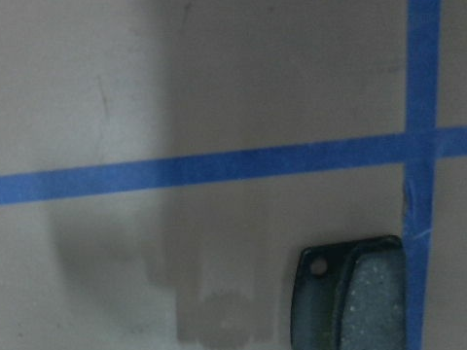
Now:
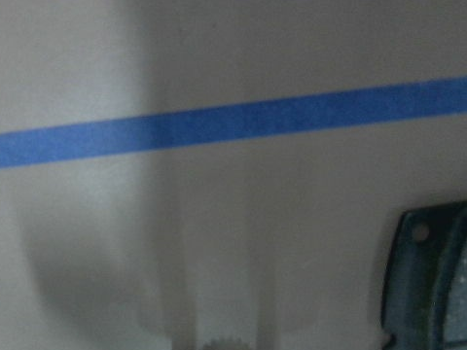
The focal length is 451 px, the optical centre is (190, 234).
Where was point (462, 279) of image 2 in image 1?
[352, 308]
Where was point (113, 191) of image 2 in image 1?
[53, 230]
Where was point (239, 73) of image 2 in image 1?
[157, 134]
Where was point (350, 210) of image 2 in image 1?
[258, 247]
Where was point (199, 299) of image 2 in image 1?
[131, 323]
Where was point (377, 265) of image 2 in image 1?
[284, 294]
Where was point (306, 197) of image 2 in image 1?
[220, 237]
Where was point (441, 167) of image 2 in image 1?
[332, 212]
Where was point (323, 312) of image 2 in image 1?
[240, 334]
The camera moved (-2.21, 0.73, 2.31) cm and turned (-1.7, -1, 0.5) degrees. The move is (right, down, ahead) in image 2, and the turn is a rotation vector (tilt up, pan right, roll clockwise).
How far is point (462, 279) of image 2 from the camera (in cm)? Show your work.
Same point in image 1: (352, 308)
Lens distortion: small
Corrected for the turn = (352, 308) rotated by (1.7, 1, -0.5) degrees = (361, 293)
Parallax in x = 361 - 462 = -101 px
Pixels from centre = 361 - 190 = 171 px
Depth = (focal length * move right - pixels from centre * move ahead) / parallax = (451 * (-2.21) - 171 * 2.31) / (-101) = (-996.71 - 395.01) / (-101) = -1391.72 / (-101) = 13.8 cm
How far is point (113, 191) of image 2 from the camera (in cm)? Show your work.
Same point in image 1: (53, 230)
Lens distortion: small
Corrected for the turn = (53, 230) rotated by (1.7, 1, -0.5) degrees = (61, 218)
Parallax in x = 61 - 113 = -52 px
Pixels from centre = 61 - 190 = -129 px
Depth = (focal length * move right - pixels from centre * move ahead) / parallax = (451 * (-2.21) - (-129) * 2.31) / (-52) = (-996.71 - (-297.99)) / (-52) = -698.72 / (-52) = 13.4 cm
